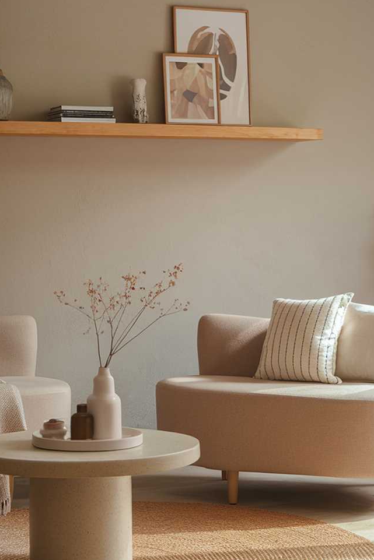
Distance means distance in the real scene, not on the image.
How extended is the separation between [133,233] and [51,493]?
84.0 inches

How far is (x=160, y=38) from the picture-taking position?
493cm

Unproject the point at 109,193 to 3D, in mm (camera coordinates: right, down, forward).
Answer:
(-373, -418, 4864)

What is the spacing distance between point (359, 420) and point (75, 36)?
2.26 meters

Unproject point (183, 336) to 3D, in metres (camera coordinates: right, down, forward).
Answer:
(-0.02, 0.28, 4.99)

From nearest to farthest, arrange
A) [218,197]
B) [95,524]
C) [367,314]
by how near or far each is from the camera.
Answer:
[95,524] → [367,314] → [218,197]

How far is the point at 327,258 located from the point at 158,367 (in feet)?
3.47

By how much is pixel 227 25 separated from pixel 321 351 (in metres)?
1.78

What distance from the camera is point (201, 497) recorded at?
4.23 meters

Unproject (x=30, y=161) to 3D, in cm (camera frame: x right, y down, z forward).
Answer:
(-73, -56, 474)

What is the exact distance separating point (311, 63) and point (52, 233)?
1614mm

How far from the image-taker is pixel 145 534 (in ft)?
11.7

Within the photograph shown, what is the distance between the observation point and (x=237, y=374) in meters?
4.57

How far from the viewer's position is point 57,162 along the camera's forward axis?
478 centimetres

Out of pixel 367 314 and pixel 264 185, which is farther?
pixel 264 185

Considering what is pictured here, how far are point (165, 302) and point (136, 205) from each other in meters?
0.49

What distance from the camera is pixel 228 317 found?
183 inches

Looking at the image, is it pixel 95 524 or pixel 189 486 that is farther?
pixel 189 486

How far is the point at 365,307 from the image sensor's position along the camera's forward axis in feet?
14.3

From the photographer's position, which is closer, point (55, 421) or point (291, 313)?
point (55, 421)

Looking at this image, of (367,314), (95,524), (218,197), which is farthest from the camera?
(218,197)

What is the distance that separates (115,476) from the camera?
286 cm

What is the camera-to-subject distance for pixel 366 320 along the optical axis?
14.1 ft
